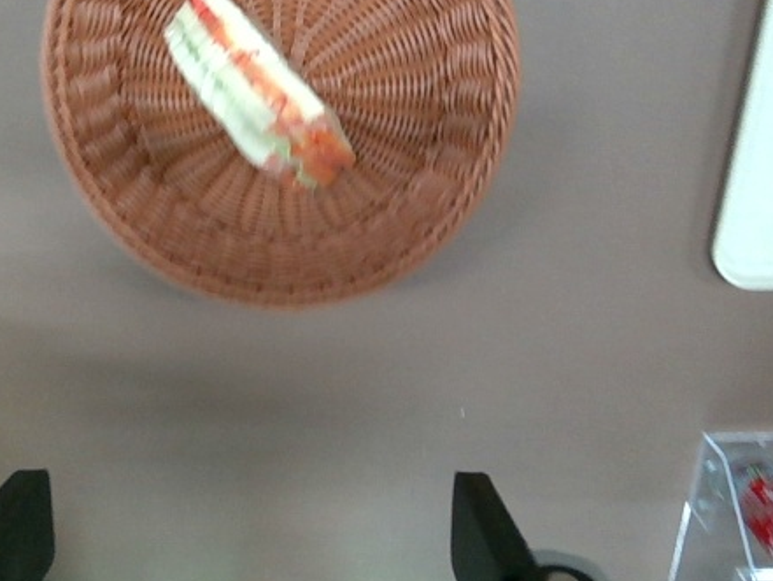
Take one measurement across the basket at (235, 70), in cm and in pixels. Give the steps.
Actual span ≈ 28.9 cm
Opposite edges: (42, 70), (517, 70)
Apparent span = 517 - 42 = 475 px
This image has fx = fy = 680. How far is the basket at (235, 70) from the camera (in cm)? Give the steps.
Distance from the camera = focal length · actual span / apparent span = 680 · 28.9 / 475 = 41.4 cm
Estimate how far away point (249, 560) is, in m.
0.630
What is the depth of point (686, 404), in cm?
55.6
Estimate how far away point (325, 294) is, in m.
0.467
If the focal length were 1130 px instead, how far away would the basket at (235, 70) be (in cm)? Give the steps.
Distance from the camera = focal length · actual span / apparent span = 1130 · 28.9 / 475 = 68.8 cm
